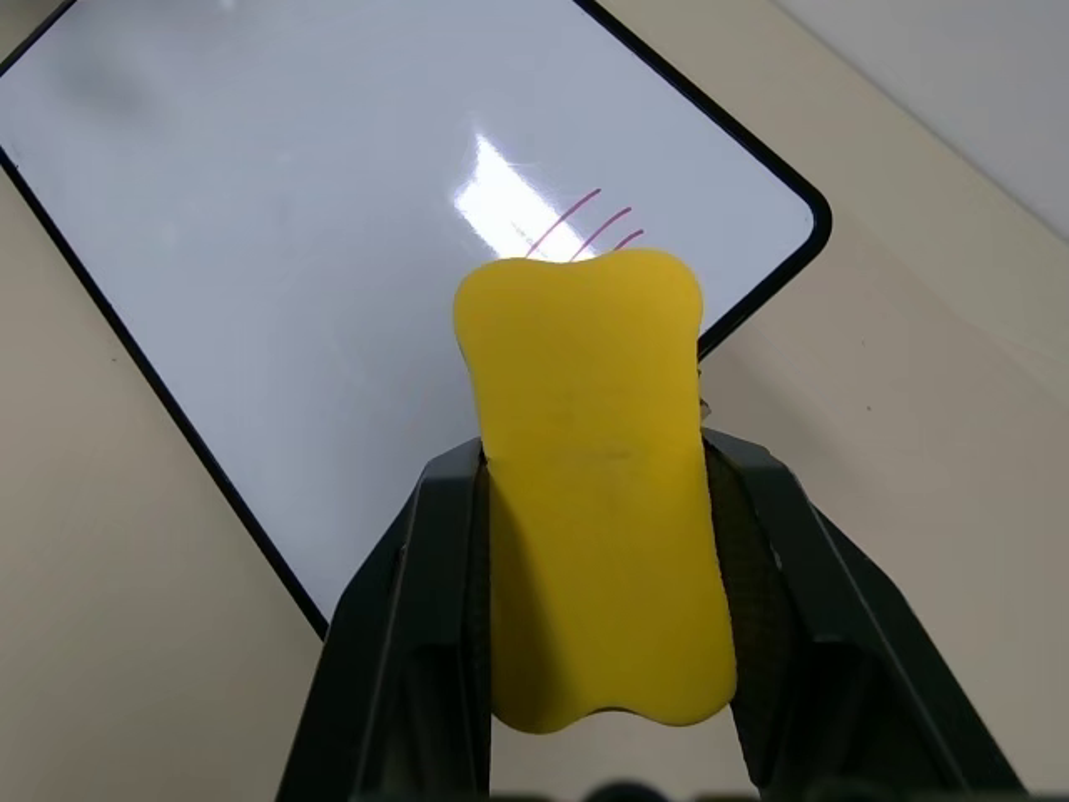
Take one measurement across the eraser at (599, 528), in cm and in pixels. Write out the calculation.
True size ≈ 6.1 cm
Endpoints: (573, 262), (617, 710)
Size in the image = √((617 − 573)² + (710 − 262)²) = 450 px
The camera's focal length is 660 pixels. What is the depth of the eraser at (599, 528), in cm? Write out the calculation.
Distance from the camera = focal length × true size ÷ size in the image = 660 × 6.1 ÷ 450 = 8.9 cm
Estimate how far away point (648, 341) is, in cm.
9.3
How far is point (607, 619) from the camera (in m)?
0.083
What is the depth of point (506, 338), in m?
0.095
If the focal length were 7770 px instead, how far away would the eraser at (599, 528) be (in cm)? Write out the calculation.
Distance from the camera = focal length × true size ÷ size in the image = 7770 × 6.1 ÷ 450 = 105.3 cm
